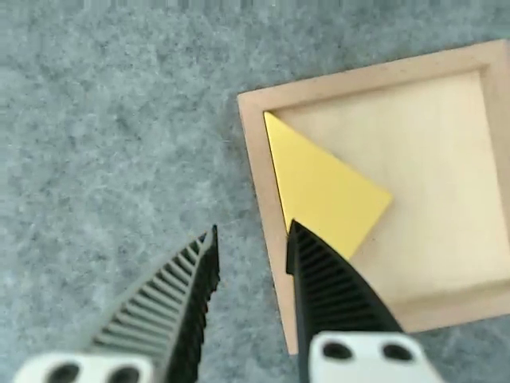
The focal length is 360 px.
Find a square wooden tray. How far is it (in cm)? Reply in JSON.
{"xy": [420, 124], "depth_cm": 16.7}
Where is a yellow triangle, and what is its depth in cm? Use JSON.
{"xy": [330, 199], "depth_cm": 16.0}
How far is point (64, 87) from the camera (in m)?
0.17
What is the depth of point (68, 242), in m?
0.17
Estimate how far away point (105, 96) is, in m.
0.17
